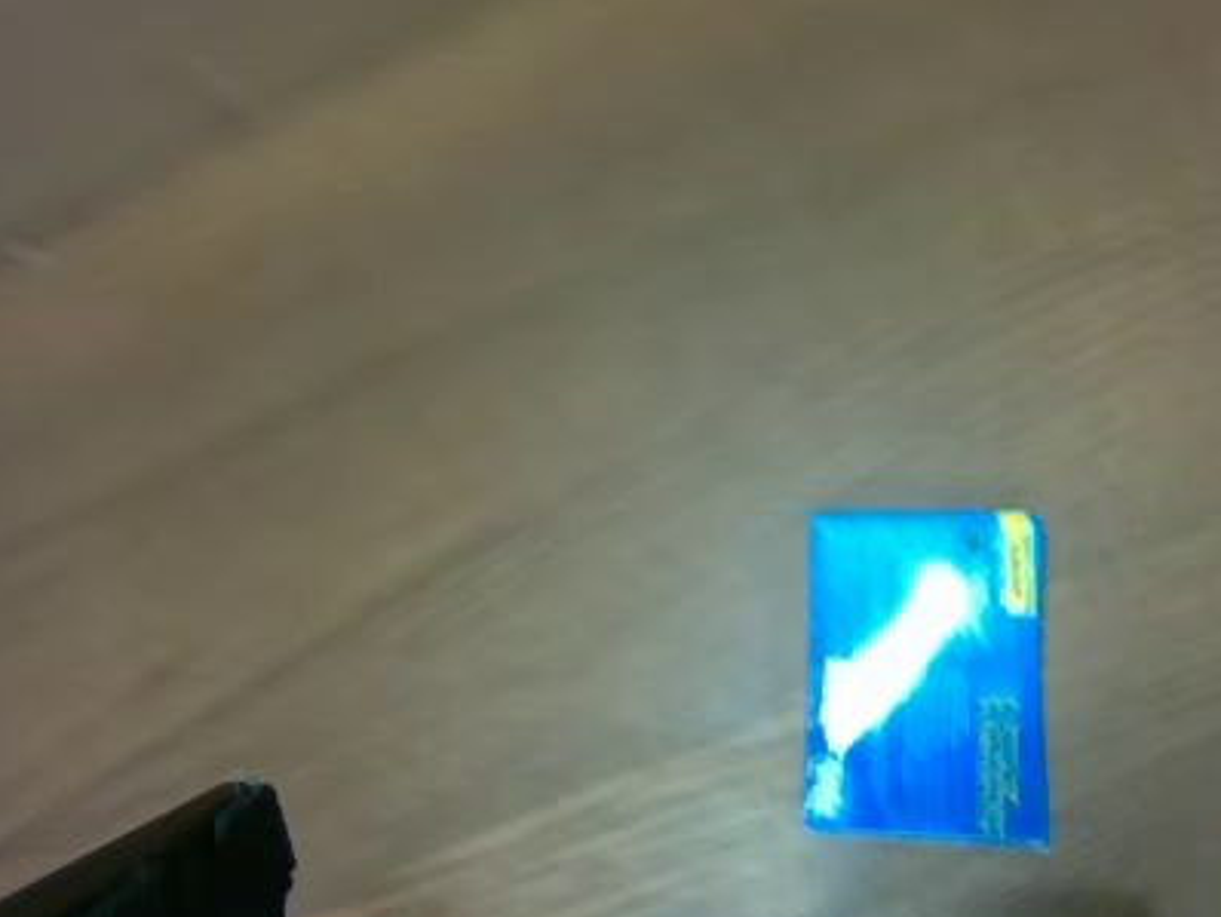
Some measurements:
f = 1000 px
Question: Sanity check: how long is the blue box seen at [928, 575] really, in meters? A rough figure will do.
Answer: About 0.11 m.

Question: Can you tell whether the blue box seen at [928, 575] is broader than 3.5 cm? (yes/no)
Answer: Yes.

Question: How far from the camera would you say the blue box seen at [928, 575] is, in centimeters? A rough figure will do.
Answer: The depth is 36 cm.

